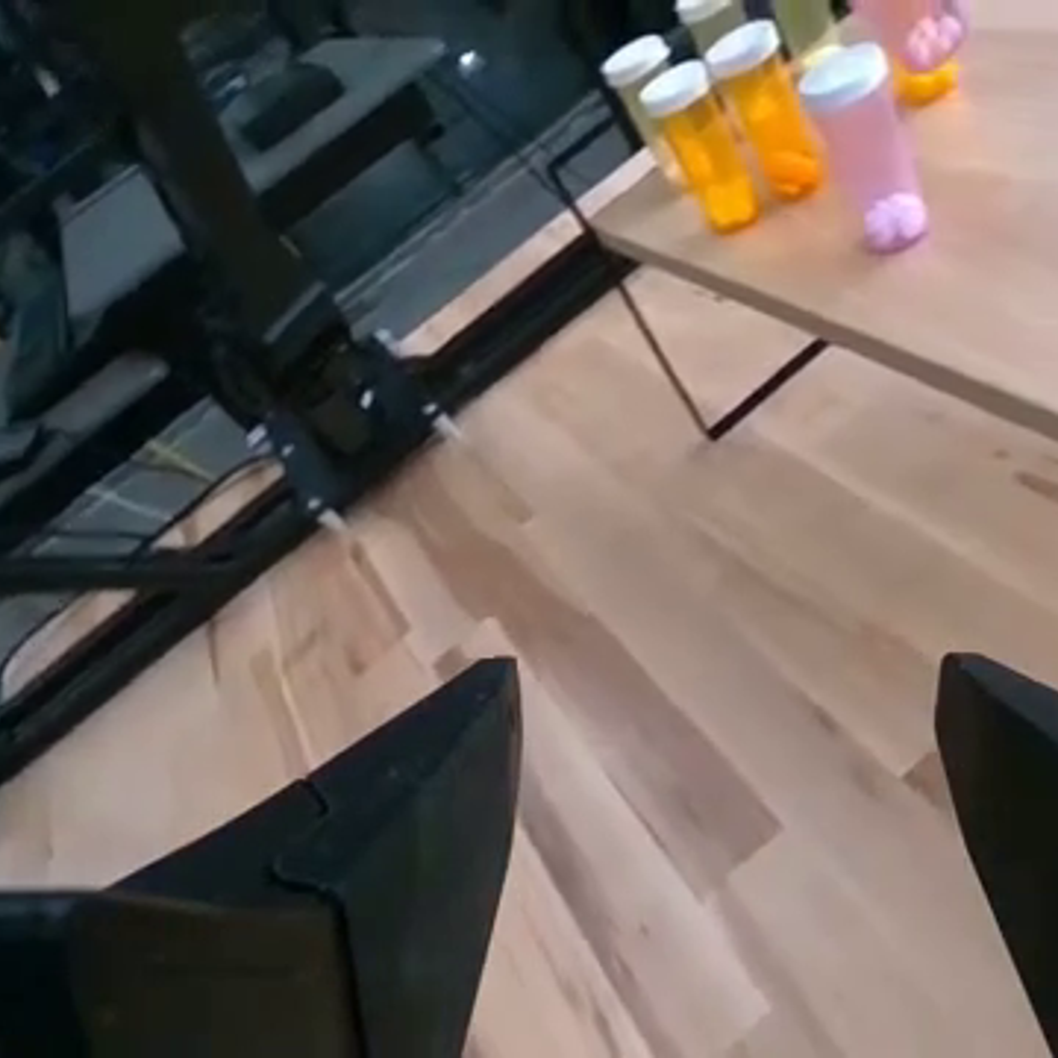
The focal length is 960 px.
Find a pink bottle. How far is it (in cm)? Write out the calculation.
Location: (847, 98)
Opposite edges: (829, 160), (905, 140)
Apparent span = sqrt((905 - 829)^2 + (160 - 140)^2) = 79 px
Physical span: about 2.4 cm
Distance = focal length * physical span / apparent span = 960 * 2.4 / 79 = 29.2 cm
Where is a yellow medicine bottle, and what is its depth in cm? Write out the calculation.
Location: (677, 98)
Opposite edges: (666, 71), (743, 223)
Apparent span = sqrt((743 - 666)^2 + (223 - 71)^2) = 170 px
Physical span: about 6.3 cm
Distance = focal length * physical span / apparent span = 960 * 6.3 / 170 = 35.6 cm
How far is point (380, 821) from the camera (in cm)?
6.6
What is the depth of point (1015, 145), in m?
0.330
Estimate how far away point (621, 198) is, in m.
0.461
